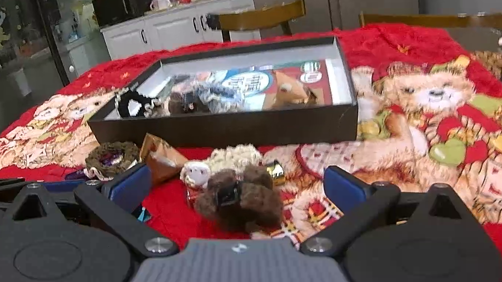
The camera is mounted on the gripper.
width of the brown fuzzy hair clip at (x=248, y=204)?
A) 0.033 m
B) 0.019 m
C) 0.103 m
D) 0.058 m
D) 0.058 m
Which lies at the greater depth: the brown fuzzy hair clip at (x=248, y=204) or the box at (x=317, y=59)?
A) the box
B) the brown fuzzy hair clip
A) the box
